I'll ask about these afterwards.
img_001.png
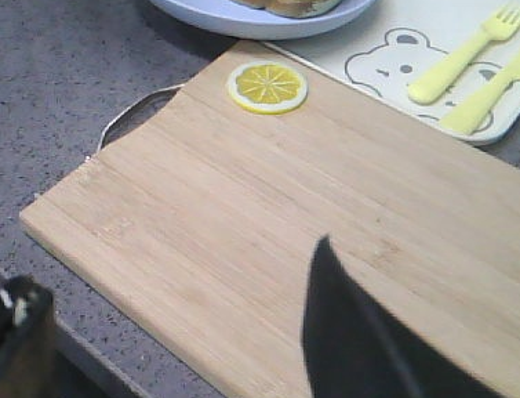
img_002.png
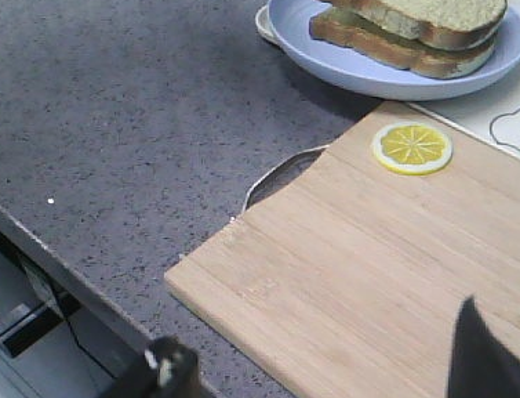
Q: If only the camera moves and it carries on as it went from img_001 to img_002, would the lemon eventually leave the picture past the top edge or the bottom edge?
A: the bottom edge
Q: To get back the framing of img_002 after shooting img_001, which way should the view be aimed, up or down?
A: up
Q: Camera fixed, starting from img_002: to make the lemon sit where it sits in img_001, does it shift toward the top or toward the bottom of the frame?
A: toward the top
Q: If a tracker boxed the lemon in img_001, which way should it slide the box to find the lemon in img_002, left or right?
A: right
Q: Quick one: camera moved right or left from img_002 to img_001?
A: right
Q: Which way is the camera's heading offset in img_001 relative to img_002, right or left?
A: right
